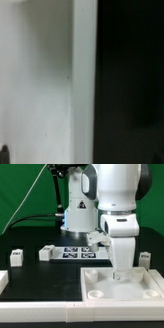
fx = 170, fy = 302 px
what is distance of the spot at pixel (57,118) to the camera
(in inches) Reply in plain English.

The camera sees the spot at pixel (57,118) at a depth of 4 inches.

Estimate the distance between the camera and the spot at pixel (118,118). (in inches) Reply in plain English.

Relative to the camera, the spot at pixel (118,118) sits at a depth of 4 inches.

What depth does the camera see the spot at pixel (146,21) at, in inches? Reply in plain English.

Seen from the camera, the spot at pixel (146,21) lies at a depth of 4 inches.

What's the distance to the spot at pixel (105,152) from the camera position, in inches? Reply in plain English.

The spot at pixel (105,152) lies at roughly 4 inches from the camera.

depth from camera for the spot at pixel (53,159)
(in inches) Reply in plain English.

The distance from the camera to the spot at pixel (53,159) comes out to 4 inches.

